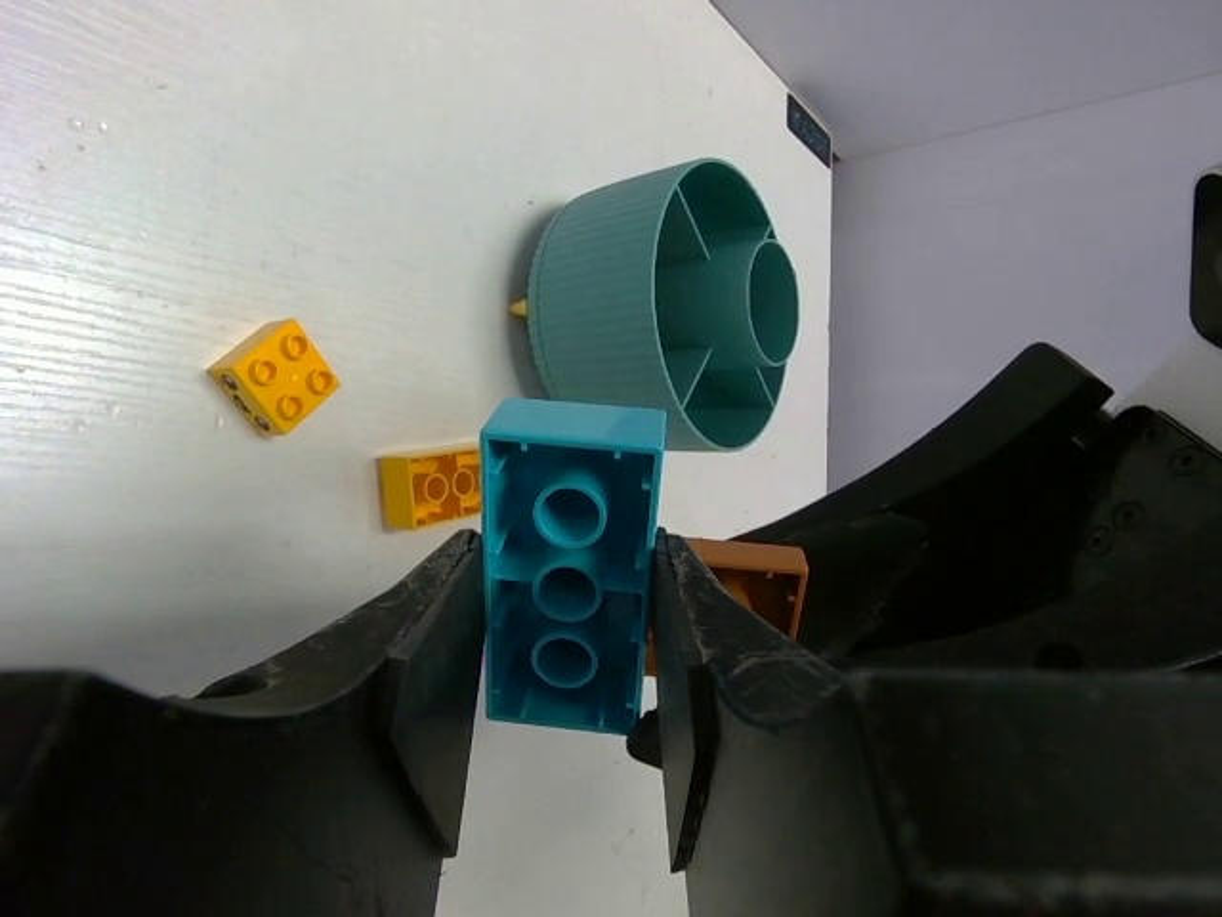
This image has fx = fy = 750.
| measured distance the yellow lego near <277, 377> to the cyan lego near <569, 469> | 18.1cm. |
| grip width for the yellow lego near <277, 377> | 3.5cm. |
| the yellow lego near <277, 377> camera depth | 27.1cm. |
